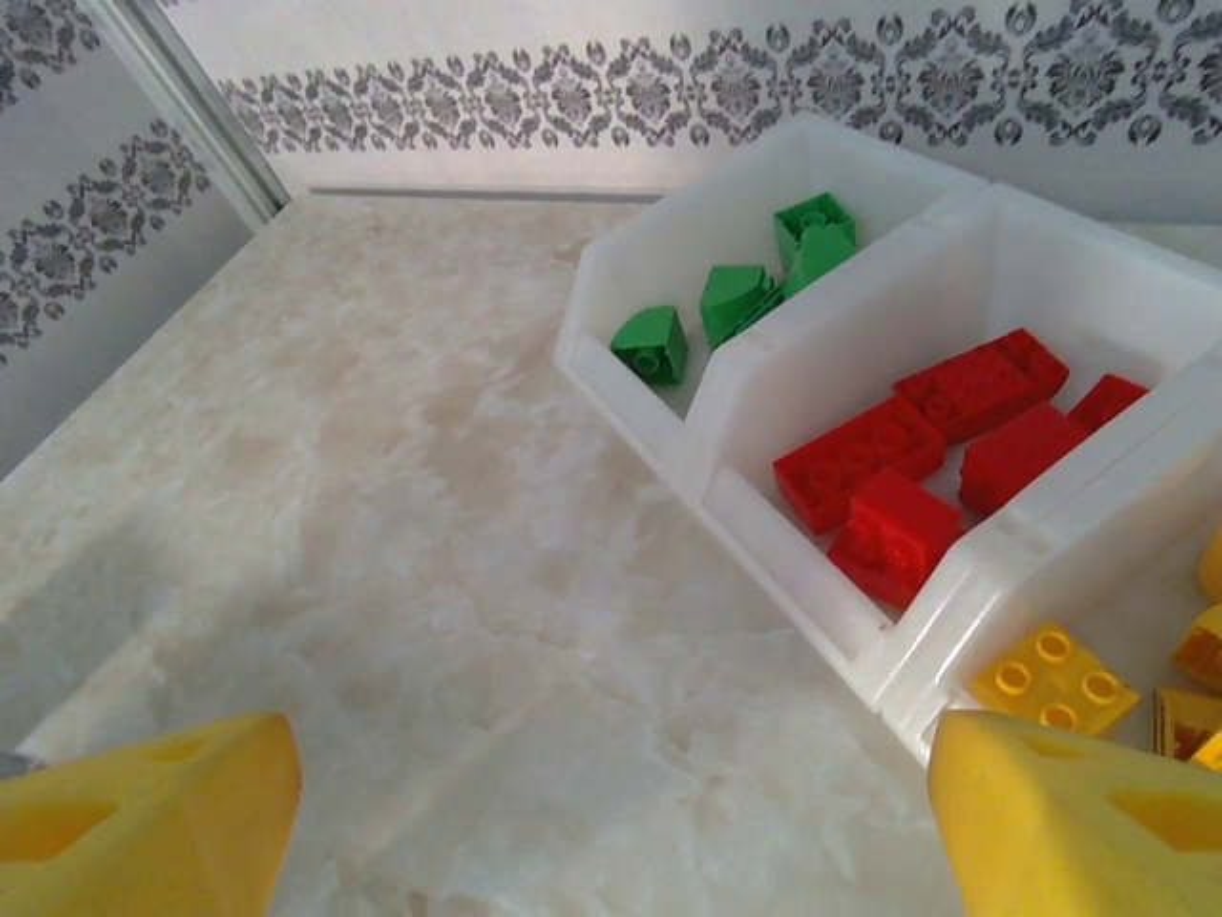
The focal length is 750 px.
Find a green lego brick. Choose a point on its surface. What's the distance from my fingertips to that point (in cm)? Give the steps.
Where the fingertips would meet: at (616, 750), depth: about 9.3 cm
Green lego brick: at (652, 342), depth: about 38.1 cm
Forward = object depth - fingertip depth = 38.1 - 9.3 = 28.8 cm
Right of the fingertips: about 2.0 cm
Down from the fingertips: about -9.8 cm
Distance = sqrt(forward^2 + right^2 + down^2) = sqrt(28.8^2 + 2.0^2 + (-9.8)^2) = 30.5 cm
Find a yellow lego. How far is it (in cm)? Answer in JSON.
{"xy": [1045, 679], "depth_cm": 22.3}
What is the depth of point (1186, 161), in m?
0.361
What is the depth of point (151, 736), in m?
0.369
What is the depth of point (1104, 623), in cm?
26.5
